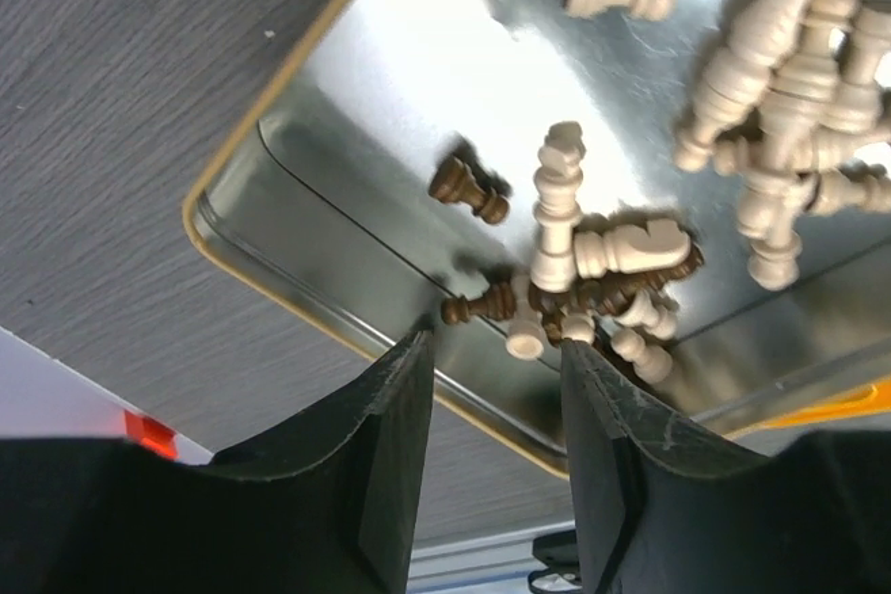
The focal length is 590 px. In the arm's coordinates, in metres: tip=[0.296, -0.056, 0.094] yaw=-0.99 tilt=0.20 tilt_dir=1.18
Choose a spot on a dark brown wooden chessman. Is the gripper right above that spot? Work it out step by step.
Dark brown wooden chessman: at (454, 189)
Going straight down, the gripper lands at: (518, 186)
Gap right in the image ≈ -0.019 m
Gap up in the image ≈ 0.007 m
Image right, in the arm's axes = (cos(yaw), sin(yaw)) = (cos(-0.99), sin(-0.99)) = (0.549, -0.836)
Image up, in the arm's axes = (-sin(yaw), cos(yaw)) = (0.836, 0.549)
Move = gap right · image right + gap up · image up = -0.019 · (0.549, -0.836) + 0.007 · (0.836, 0.549) = (-0.005, 0.020) m
New position = tip + move = (0.296, -0.056) + (-0.005, 0.020) = (0.291, -0.036) m
Distance to move = √((-0.005)² + 0.020²) = 0.021 m
Lined up (within 0.02 m)? 0.021 ≥ 0.02, so no
